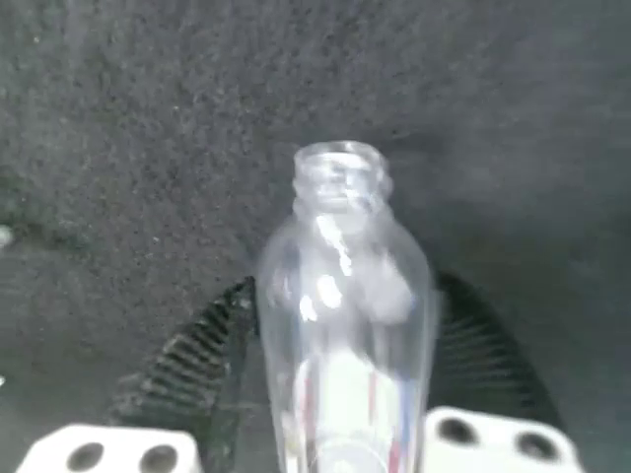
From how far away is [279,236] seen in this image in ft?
0.410

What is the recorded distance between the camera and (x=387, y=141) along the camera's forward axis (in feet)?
0.366

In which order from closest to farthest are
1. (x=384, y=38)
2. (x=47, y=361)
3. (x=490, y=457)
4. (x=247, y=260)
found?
(x=490, y=457) < (x=384, y=38) < (x=247, y=260) < (x=47, y=361)

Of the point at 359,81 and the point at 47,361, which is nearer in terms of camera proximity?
the point at 359,81

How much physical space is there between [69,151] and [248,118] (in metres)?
0.052

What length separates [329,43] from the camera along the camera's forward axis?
10.3 cm

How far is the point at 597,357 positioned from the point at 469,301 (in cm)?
5.5

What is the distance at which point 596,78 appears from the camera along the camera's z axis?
0.100 meters

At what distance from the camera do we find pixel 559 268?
4.82 inches

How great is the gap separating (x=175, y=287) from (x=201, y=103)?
5.9 cm

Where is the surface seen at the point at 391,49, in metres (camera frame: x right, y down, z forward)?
(0.019, -0.041, 0.102)

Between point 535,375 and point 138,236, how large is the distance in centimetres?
11.0

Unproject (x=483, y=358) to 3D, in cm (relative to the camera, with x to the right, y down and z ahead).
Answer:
(3.7, 2.7, 9.5)

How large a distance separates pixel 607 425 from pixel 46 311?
19.1 cm

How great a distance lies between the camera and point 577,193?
0.112m

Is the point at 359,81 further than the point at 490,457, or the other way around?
the point at 359,81

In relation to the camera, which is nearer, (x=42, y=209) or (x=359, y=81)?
(x=359, y=81)

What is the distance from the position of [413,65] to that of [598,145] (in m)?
0.048

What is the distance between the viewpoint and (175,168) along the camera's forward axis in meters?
0.122

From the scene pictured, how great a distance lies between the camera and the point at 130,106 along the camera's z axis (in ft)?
0.378

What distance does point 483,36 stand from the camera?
0.324ft

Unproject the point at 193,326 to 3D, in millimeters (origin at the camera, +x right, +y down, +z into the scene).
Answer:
(-27, 23, 107)

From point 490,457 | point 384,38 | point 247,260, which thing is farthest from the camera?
point 247,260
